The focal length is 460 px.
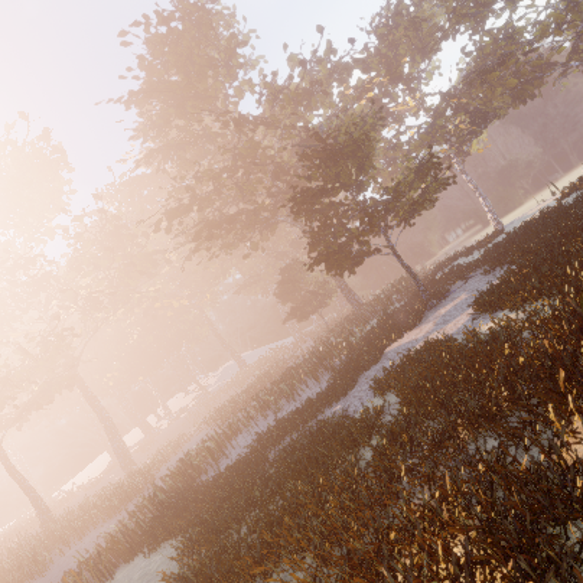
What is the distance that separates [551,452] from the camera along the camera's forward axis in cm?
526

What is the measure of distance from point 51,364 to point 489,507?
136ft

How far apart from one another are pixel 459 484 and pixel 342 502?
2.44 meters

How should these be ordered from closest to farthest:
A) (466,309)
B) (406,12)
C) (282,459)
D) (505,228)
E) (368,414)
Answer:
(368,414) < (282,459) < (466,309) < (505,228) < (406,12)

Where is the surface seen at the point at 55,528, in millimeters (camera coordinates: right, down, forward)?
(-15950, 16016, 31016)

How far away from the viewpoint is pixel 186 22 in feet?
107

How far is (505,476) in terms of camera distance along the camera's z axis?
5.60 meters

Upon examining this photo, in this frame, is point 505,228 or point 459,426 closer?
point 459,426

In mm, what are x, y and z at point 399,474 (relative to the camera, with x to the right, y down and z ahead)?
(1623, 2754, 7018)

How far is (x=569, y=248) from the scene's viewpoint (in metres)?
12.0

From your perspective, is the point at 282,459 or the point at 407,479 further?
the point at 282,459

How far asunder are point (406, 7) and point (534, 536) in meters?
39.6

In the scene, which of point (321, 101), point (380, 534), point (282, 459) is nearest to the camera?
point (380, 534)

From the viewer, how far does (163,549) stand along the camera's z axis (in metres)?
13.5

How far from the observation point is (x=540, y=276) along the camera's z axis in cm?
1165

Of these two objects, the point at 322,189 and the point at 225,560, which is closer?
the point at 225,560

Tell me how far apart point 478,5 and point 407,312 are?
24.2 meters

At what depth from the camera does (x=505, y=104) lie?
1475 inches

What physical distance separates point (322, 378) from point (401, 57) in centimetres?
2791

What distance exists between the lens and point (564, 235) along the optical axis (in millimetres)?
13488

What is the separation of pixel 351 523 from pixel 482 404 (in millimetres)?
2690

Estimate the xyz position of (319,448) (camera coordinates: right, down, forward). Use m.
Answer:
(0.64, 3.59, 10.64)

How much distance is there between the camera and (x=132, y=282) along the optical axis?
46931 millimetres
